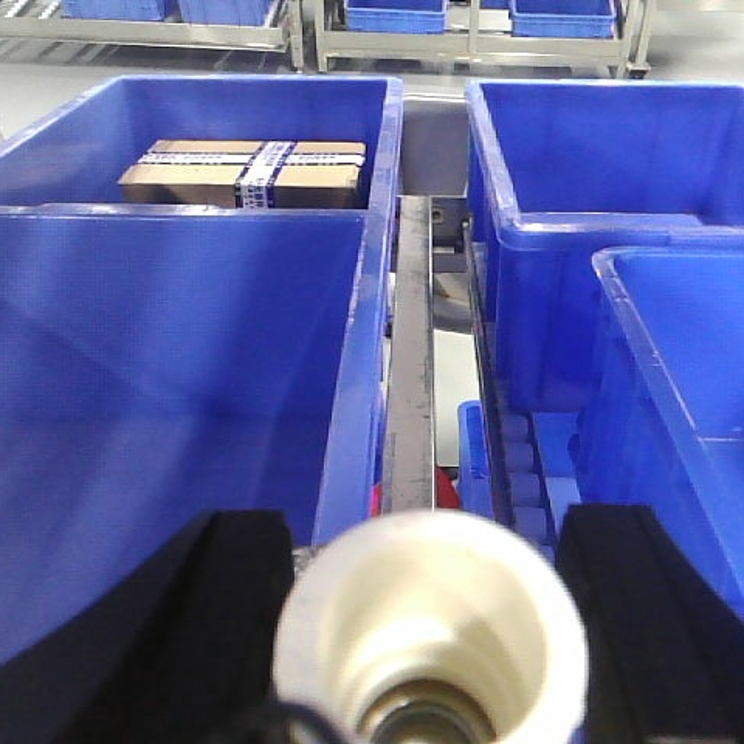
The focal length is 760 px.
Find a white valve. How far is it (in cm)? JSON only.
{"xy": [431, 613], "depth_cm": 10.1}
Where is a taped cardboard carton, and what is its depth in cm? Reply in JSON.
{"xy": [242, 169], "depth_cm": 79.4}
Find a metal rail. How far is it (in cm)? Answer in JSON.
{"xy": [411, 358], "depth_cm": 61.8}
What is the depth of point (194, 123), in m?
0.874
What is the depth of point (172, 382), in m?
0.555
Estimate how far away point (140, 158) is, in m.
0.824
